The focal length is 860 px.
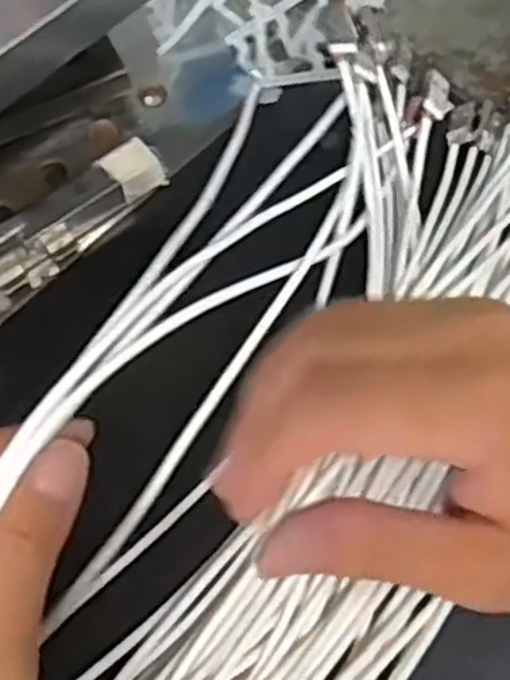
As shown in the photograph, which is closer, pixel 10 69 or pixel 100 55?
pixel 10 69

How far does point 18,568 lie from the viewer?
0.776 ft

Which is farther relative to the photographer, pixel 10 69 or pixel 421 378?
pixel 10 69

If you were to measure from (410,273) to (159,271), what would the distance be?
0.380ft

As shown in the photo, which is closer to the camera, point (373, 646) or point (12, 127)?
point (373, 646)

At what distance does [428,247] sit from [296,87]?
10.7 cm

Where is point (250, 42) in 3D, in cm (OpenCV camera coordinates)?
(-0.2, -13.9, 39.0)

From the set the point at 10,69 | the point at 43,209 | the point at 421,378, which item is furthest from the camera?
the point at 43,209

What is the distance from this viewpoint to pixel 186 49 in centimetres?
42.4

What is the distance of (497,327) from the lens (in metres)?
0.215

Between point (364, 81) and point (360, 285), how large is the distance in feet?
0.290

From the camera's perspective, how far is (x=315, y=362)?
0.221 metres

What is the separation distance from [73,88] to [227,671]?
24.1 cm

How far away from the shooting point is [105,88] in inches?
14.94

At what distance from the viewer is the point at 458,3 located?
41.8 cm

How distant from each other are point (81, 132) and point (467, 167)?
0.176 meters

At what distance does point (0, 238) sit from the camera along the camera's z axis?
35.8cm

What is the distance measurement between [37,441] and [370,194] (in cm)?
16.8

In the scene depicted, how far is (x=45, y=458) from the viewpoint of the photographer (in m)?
0.253

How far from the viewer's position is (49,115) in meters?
0.375

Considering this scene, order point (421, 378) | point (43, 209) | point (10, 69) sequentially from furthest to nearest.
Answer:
point (43, 209) > point (10, 69) > point (421, 378)

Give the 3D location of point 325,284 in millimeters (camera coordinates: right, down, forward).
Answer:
(28, -23, 336)

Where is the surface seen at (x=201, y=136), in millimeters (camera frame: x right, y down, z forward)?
(-25, -99, 411)
